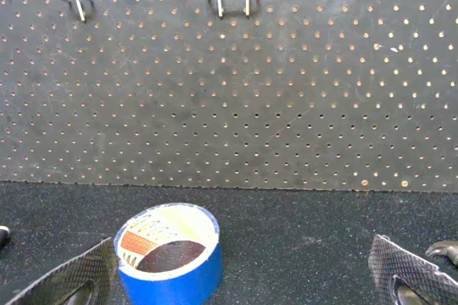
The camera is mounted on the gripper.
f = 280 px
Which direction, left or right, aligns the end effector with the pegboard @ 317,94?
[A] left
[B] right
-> B
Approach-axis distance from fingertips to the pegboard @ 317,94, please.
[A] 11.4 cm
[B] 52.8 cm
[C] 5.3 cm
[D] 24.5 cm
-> D
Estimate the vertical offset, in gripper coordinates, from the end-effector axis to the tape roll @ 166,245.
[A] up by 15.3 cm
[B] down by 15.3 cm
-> B
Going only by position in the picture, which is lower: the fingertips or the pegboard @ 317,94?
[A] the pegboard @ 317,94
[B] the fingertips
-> B
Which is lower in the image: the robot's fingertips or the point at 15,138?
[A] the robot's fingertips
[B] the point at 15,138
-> A
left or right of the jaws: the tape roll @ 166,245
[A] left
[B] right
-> A
